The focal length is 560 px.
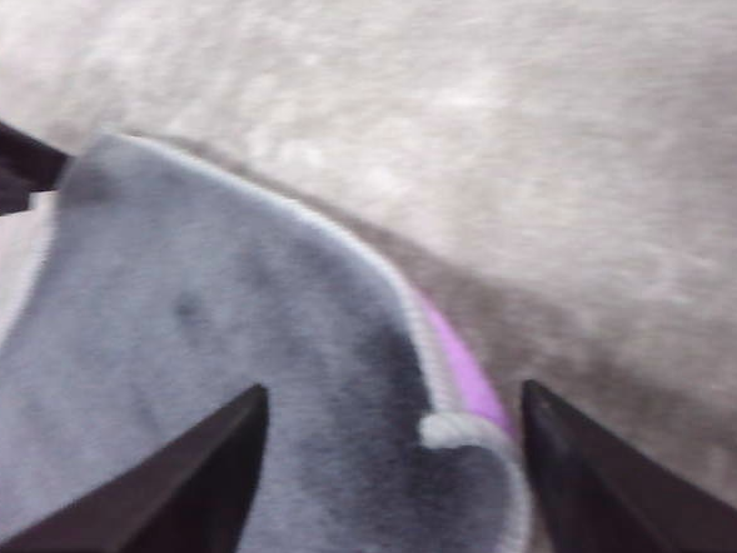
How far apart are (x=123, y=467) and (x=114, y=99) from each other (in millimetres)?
187

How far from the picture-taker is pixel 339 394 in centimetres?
16.6

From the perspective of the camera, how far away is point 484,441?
10.6 centimetres

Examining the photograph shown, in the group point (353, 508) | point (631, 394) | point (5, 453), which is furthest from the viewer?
point (5, 453)

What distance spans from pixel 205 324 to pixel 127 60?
17.6cm

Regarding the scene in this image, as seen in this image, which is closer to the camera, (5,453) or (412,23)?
(412,23)

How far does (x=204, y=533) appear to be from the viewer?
9.3 centimetres

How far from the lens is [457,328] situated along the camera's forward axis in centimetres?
15.2

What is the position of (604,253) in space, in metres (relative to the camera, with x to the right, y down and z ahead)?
(0.058, -0.006, 0.136)

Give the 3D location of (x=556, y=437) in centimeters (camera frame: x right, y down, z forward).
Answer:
(3.3, 2.9, 10.0)

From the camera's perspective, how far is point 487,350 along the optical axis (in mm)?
145

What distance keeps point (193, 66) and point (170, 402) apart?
15.5 cm

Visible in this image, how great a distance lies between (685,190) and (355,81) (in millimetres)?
118

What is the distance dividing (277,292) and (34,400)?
13.4 cm

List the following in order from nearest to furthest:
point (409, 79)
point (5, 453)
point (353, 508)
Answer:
point (353, 508)
point (409, 79)
point (5, 453)

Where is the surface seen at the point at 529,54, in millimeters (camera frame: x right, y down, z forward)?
(48, -66, 165)

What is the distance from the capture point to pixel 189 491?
0.087 metres

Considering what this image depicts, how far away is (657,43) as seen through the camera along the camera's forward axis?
0.145 m

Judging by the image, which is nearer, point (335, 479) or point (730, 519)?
point (730, 519)

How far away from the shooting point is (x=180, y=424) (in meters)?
0.198

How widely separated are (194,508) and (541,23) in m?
0.156

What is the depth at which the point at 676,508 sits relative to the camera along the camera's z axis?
0.075m

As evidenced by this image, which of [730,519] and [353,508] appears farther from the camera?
[353,508]
